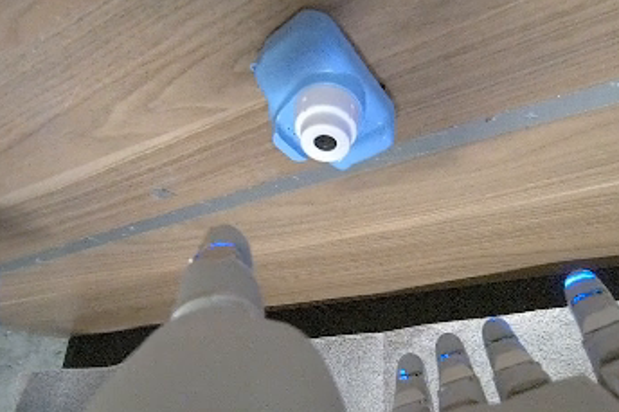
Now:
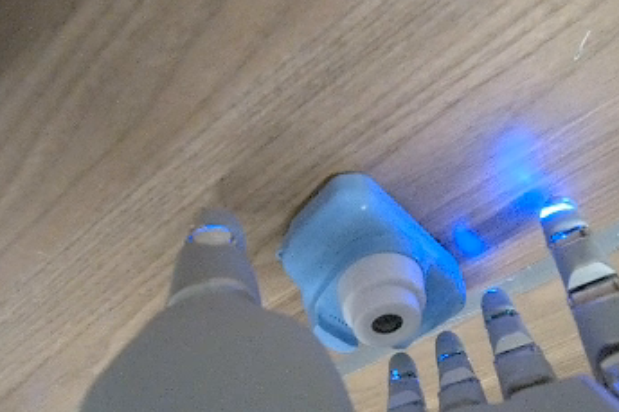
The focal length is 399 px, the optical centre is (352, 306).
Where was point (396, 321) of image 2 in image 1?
[332, 141]
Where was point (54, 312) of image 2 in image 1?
[67, 73]
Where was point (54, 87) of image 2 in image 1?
out of view
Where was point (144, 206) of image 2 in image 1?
out of view
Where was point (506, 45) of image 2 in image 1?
out of view
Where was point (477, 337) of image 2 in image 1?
[411, 178]
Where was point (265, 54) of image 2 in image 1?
out of view
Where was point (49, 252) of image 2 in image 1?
[65, 19]
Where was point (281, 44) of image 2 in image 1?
out of view
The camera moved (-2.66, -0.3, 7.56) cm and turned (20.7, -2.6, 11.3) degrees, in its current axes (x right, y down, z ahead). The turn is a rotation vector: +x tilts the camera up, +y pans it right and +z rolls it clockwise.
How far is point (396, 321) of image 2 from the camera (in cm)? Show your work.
Same point in image 1: (332, 141)
Lens distortion: small, but non-square pixels can throw off triangulation
Depth by eye ~ 15.5 cm
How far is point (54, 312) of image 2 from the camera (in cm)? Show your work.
Same point in image 1: (67, 73)
Lens distortion: small, but non-square pixels can throw off triangulation
Depth by eye ~ 19.9 cm
